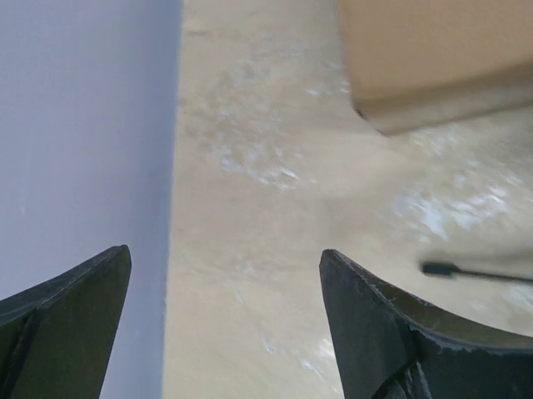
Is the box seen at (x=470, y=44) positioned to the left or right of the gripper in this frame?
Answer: right
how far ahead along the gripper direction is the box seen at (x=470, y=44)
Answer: 52 millimetres
